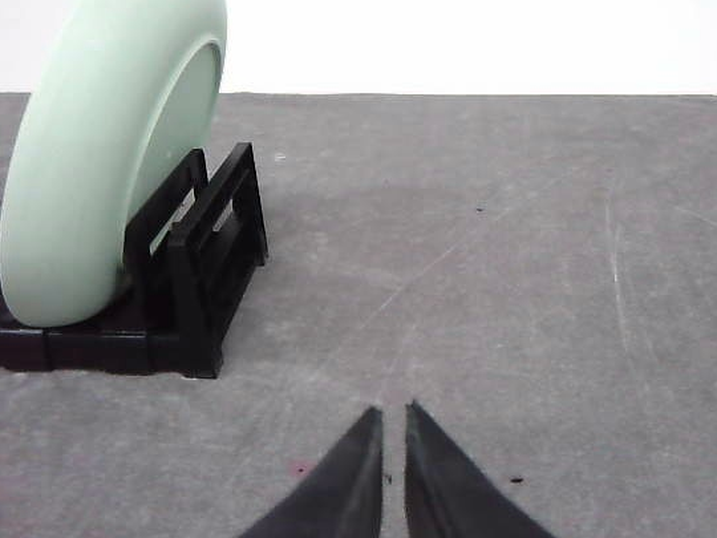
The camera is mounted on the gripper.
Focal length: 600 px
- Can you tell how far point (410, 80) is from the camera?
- 67.8 centimetres
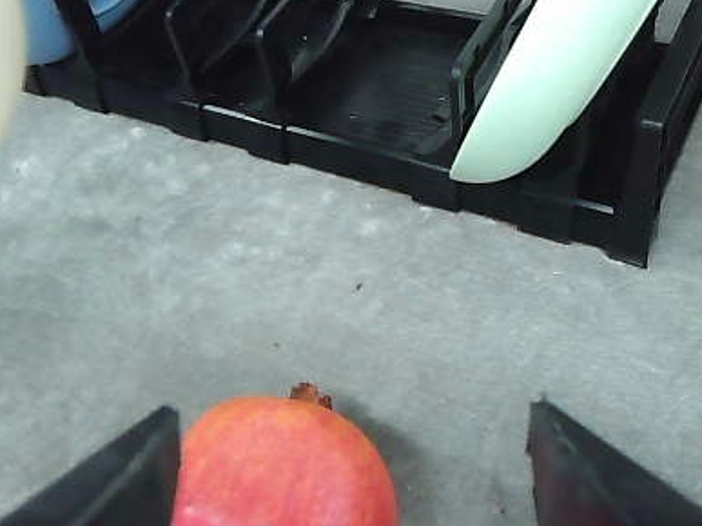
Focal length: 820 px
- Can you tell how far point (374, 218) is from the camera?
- 37.3 centimetres
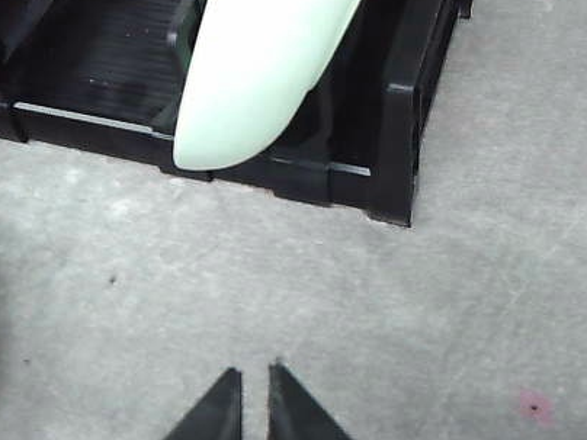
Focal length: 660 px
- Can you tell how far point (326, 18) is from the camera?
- 14.5 centimetres
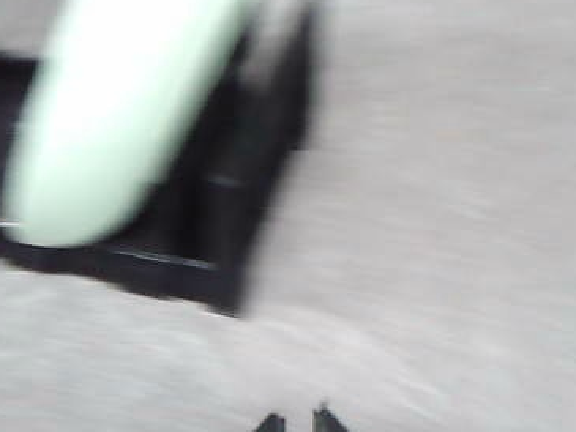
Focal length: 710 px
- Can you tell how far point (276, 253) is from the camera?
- 31.2 centimetres
